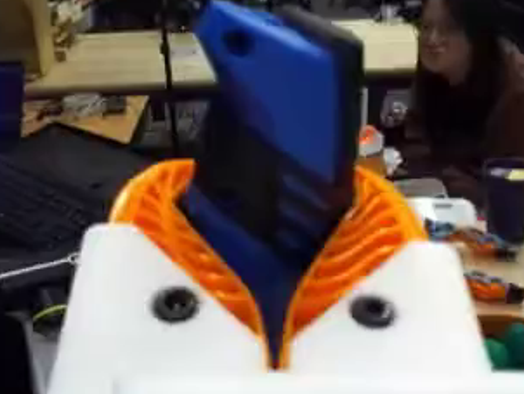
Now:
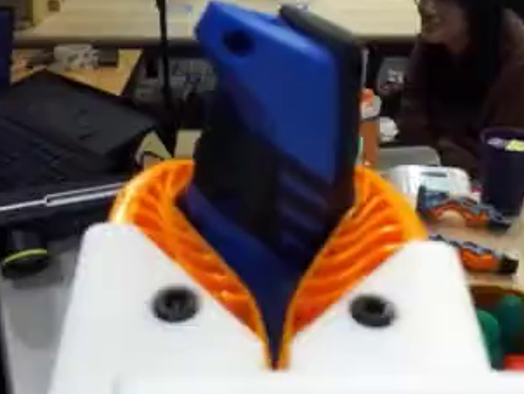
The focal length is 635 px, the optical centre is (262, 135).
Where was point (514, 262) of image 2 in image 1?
[521, 291]
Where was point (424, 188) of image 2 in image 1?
[430, 220]
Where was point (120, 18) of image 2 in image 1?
[126, 65]
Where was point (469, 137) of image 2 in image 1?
[473, 165]
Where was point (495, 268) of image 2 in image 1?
[503, 297]
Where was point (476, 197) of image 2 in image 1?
[482, 226]
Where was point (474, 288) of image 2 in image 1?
[482, 316]
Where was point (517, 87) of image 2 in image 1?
[519, 114]
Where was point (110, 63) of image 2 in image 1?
[117, 111]
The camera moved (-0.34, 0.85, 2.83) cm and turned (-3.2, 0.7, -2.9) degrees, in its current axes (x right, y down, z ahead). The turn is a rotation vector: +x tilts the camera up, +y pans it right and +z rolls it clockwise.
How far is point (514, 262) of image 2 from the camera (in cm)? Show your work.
In image 1: (521, 291)
Lens distortion: small
Without the rotation = (521, 291) rotated by (3.2, -0.7, 2.9) degrees = (502, 266)
Shift in x = 502 - 514 = -12 px
Pixels from centre = 502 - 262 = 240 px
Depth = (focal length · move right - pixels from centre · move ahead) / shift = (635 · (-0.34) - 240 · 2.83) / (-12) = (-215.9 - 679.2) / (-12) = -895.1 / (-12) = 74.6 cm
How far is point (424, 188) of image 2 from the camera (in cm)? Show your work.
In image 1: (430, 220)
Lens distortion: small
Without the rotation = (430, 220) rotated by (3.2, -0.7, 2.9) degrees = (417, 192)
Shift in x = 417 - 424 = -7 px, too small to triangulate
Estimated depth ≈ 90.5 cm
